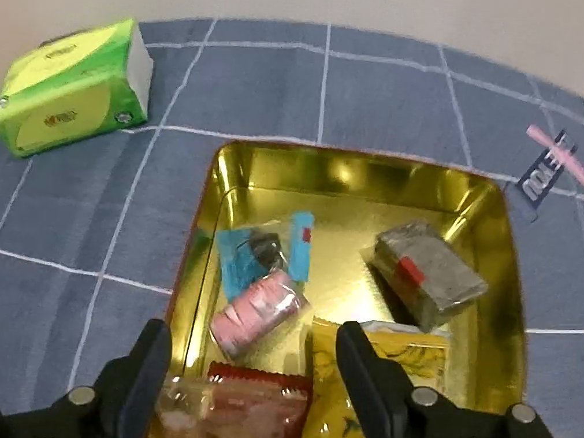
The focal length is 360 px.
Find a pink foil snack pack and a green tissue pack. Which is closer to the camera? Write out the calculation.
Pink foil snack pack: at (273, 297), depth ≈ 17.1 cm
Green tissue pack: at (84, 84), depth ≈ 22.5 cm
Compare the depths: 17.1 < 22.5
Answer: pink foil snack pack
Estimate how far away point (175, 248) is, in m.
0.221
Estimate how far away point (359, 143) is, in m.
0.254
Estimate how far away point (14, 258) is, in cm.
22.8
